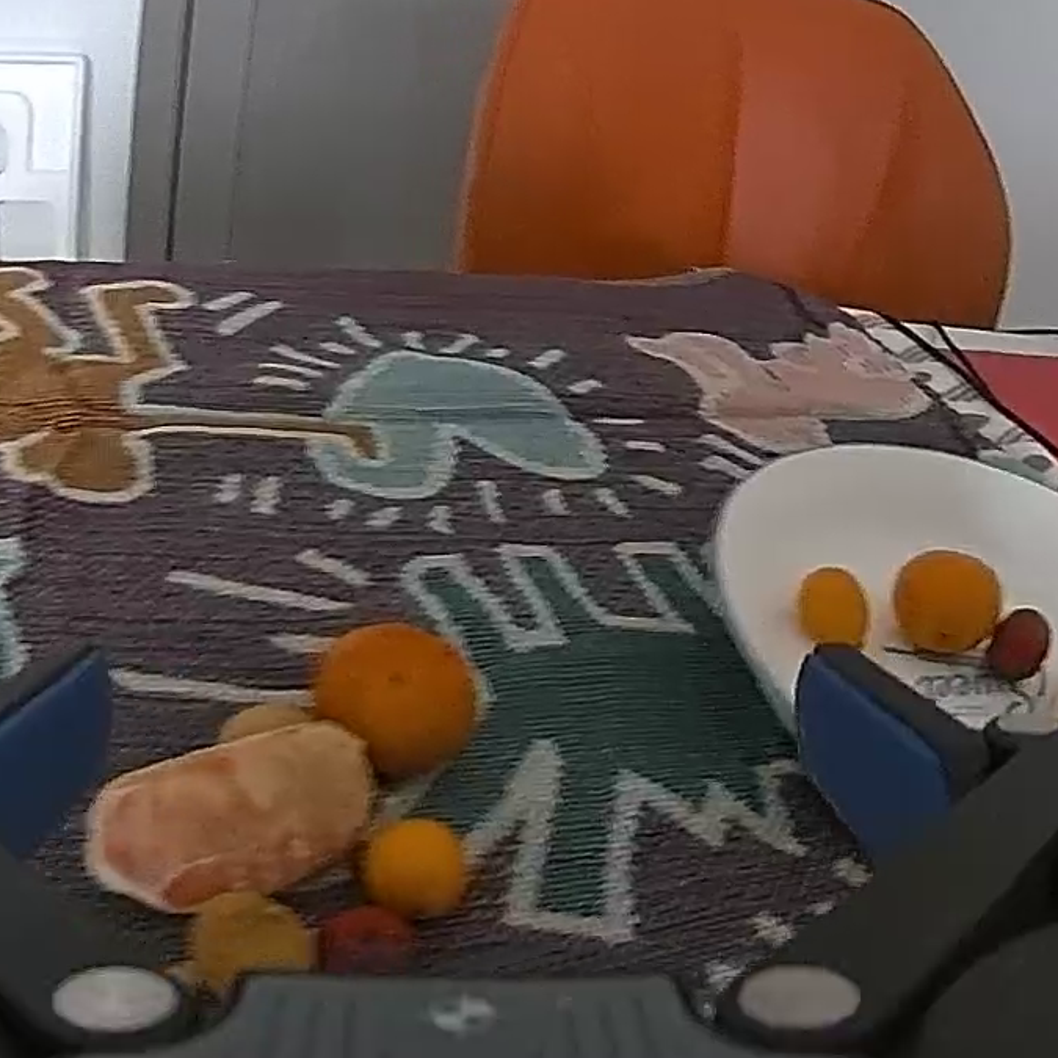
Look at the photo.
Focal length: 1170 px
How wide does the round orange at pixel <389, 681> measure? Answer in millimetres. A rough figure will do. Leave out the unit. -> 42
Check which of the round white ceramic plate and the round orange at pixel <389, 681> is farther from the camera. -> round white ceramic plate
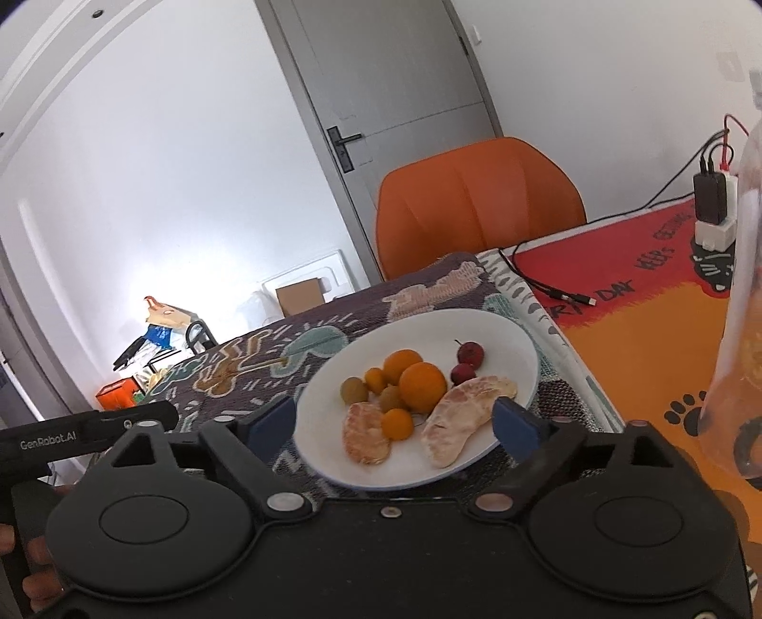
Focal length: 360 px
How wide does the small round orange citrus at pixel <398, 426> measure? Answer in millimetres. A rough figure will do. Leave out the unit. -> 25
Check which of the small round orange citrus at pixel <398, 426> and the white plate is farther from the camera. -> white plate
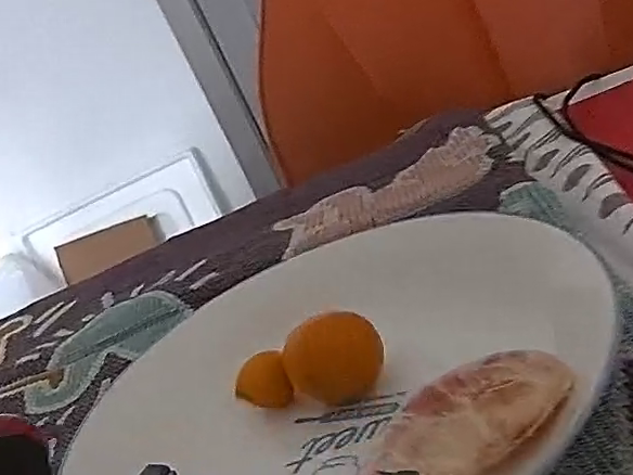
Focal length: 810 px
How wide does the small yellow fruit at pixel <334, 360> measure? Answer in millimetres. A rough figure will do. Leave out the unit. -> 37
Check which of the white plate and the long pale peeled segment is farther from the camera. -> white plate
